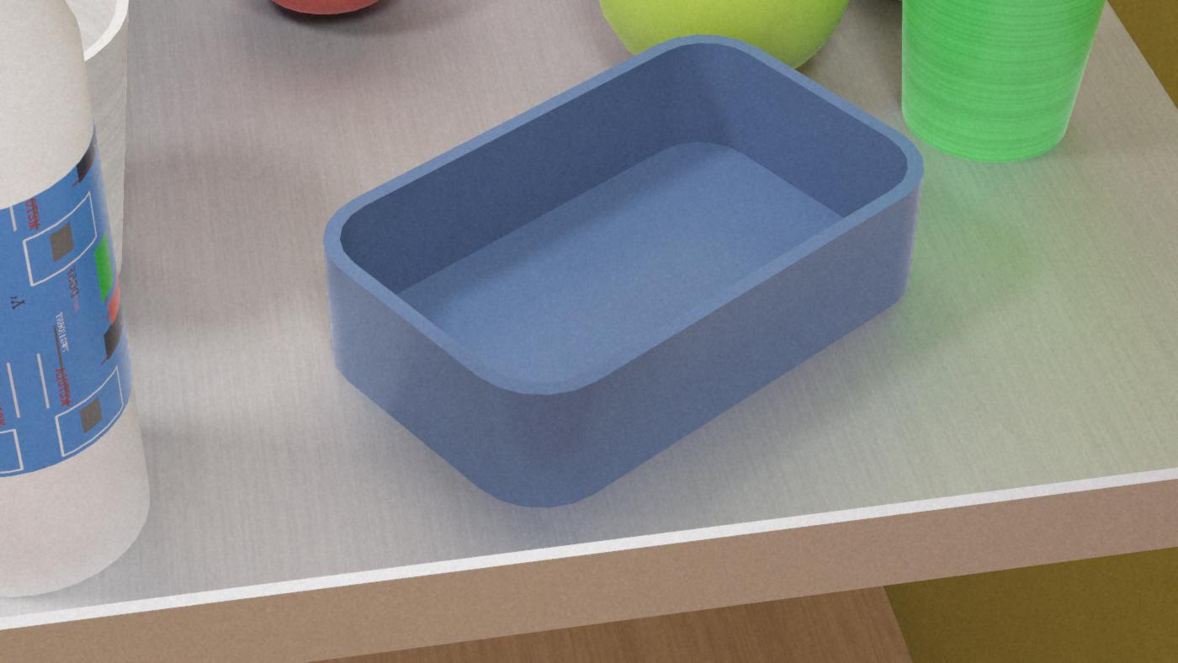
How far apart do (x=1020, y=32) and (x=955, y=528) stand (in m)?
0.153

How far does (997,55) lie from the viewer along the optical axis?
0.674 m

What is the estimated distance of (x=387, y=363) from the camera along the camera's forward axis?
23.78 inches

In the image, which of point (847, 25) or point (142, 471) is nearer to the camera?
point (142, 471)

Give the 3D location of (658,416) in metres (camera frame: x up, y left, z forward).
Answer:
(-0.022, -0.018, 0.598)

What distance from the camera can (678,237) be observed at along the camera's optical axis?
67.0 centimetres

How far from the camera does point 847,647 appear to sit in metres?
1.700

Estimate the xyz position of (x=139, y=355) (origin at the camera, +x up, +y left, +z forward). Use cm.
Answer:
(-0.6, 12.1, 63.3)

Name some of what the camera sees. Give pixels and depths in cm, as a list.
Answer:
- tray (618, 261): 66.1 cm

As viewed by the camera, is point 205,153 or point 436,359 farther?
point 205,153

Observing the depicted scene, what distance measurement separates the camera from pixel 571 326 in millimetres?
640

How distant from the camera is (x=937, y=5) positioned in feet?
2.209

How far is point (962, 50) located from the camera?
0.678 metres

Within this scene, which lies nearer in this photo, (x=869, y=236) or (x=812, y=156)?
(x=869, y=236)

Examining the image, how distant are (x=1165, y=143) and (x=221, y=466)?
0.999 ft

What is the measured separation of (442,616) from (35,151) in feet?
0.539

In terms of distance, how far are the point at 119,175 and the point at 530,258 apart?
116mm

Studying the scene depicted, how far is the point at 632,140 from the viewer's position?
27.08 inches
